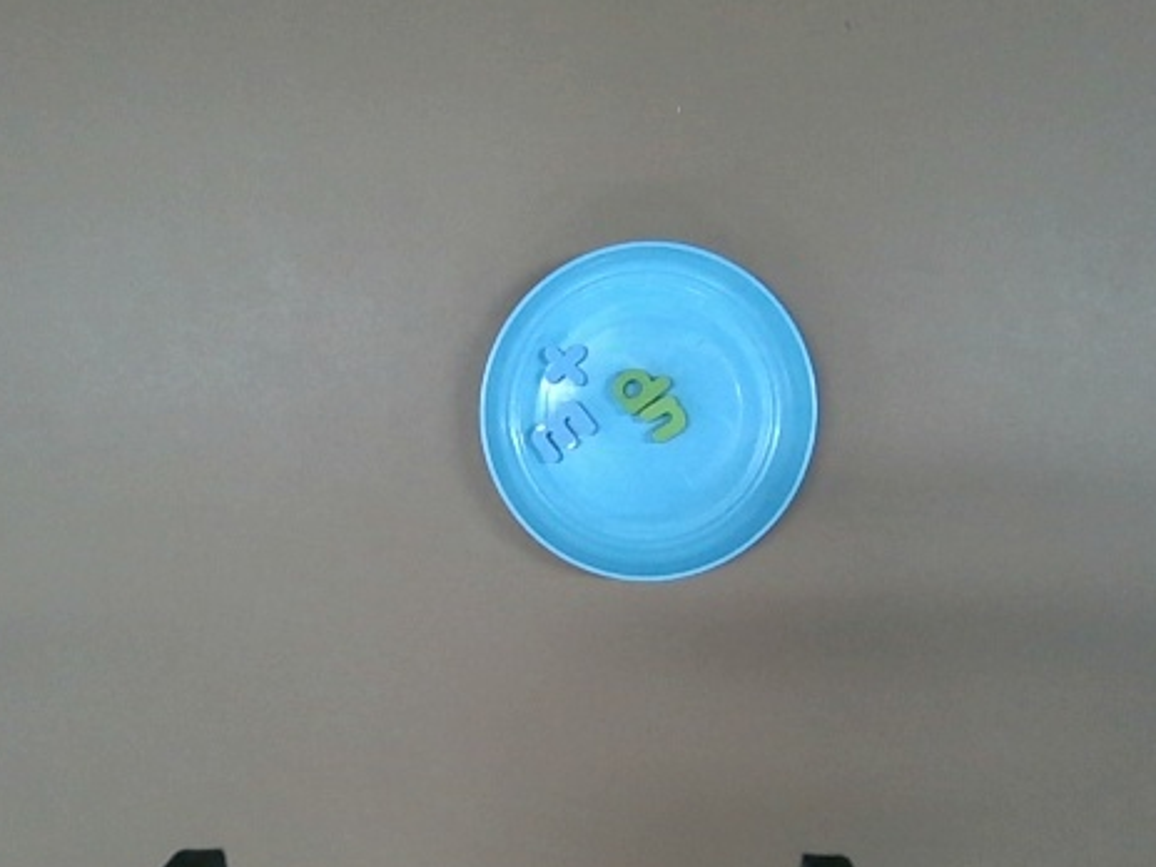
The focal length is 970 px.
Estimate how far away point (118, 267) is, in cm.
58.5
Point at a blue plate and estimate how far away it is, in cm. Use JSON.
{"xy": [651, 377], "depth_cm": 58.5}
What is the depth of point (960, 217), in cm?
58.1
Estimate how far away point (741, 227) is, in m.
0.582
